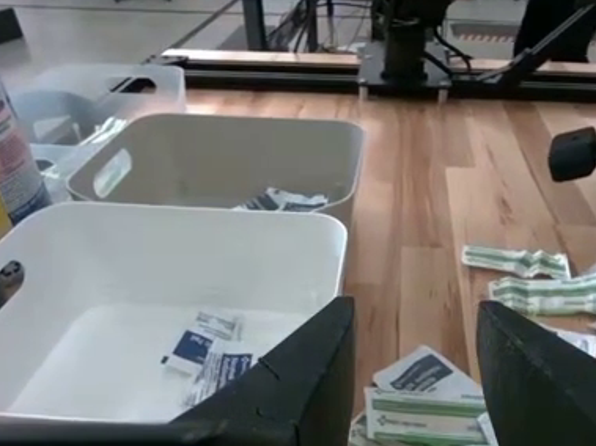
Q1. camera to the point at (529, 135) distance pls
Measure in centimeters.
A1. 56.8 cm

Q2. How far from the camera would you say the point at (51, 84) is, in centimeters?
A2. 60.6 cm

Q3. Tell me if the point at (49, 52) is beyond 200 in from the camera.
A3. no

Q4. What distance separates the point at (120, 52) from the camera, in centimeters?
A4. 375.3 cm

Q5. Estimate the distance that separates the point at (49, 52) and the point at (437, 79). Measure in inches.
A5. 148.9 in

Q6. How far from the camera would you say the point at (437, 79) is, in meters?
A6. 0.670 m

